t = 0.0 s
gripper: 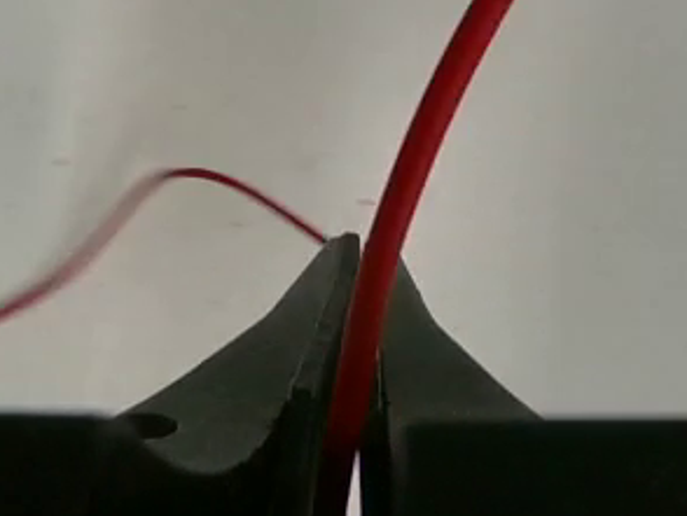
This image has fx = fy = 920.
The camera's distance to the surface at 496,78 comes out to 37.9 cm.
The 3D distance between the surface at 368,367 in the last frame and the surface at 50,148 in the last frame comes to 24.3 cm.
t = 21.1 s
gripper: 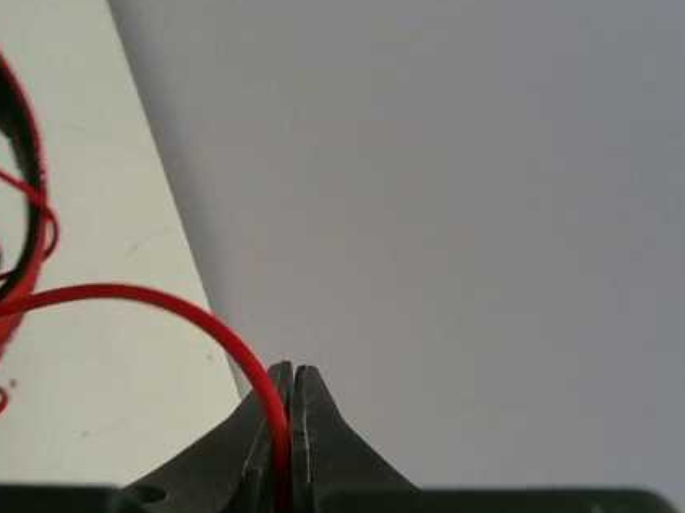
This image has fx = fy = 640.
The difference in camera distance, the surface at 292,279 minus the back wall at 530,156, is 12.9 cm.
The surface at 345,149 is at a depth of 52.6 cm.
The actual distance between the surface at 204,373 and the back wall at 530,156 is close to 35.3 cm.
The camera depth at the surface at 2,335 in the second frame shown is 21.8 cm.
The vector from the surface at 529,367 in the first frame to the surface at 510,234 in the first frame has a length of 6.5 cm.
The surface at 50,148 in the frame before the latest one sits 31.6 cm from the camera.
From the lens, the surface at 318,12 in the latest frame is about 50.7 cm away.
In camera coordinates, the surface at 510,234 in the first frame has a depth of 40.1 cm.
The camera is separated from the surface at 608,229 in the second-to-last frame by 42.3 cm.
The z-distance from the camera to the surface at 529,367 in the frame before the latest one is 42.3 cm.
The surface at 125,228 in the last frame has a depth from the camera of 55.2 cm.
